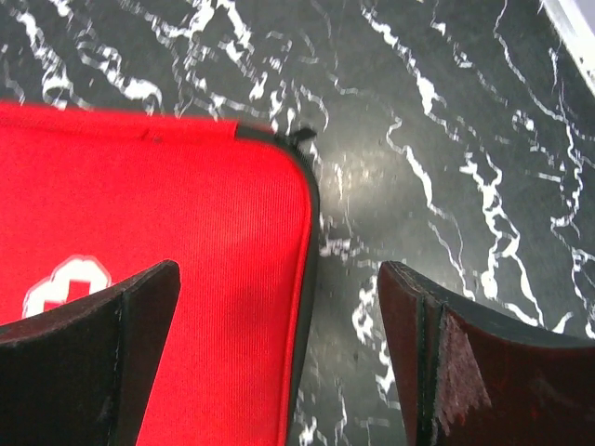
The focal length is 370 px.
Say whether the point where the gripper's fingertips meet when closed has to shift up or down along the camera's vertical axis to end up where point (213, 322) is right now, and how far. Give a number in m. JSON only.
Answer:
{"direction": "down", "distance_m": 0.037}

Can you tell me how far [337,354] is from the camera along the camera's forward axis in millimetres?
303

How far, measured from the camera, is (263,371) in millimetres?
209

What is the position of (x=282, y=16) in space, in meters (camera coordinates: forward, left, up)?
(0.300, 0.013, 0.174)

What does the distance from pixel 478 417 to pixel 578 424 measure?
0.024 meters

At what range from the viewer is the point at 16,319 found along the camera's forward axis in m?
0.213

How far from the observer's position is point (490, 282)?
29.3 centimetres

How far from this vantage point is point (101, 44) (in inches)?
12.29

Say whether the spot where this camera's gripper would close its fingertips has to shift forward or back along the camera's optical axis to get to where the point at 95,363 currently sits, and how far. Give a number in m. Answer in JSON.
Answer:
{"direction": "back", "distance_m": 0.064}

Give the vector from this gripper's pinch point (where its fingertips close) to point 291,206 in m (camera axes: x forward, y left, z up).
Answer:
(0.057, -0.004, 0.028)

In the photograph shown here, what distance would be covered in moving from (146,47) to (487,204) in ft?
1.026

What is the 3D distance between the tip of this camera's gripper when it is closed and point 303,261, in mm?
64

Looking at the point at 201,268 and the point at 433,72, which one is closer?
the point at 201,268

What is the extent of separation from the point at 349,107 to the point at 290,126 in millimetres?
50

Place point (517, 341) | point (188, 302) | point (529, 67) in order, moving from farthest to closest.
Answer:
point (529, 67) → point (188, 302) → point (517, 341)

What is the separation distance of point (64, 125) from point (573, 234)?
0.375m

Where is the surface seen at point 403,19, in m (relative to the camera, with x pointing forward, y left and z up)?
(0.293, -0.085, 0.167)

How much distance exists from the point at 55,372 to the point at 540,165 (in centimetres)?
33.2

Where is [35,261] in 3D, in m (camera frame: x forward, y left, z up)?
(0.214, 0.155, -0.021)

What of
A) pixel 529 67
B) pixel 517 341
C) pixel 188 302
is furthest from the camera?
pixel 529 67

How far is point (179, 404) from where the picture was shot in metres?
0.208

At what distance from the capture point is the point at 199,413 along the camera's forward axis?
8.20 inches

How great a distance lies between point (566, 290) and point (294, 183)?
9.56 inches

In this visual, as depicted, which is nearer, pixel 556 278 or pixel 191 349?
pixel 191 349

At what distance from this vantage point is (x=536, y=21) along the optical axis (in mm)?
285

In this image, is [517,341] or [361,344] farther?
[361,344]

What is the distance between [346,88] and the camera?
0.297 metres
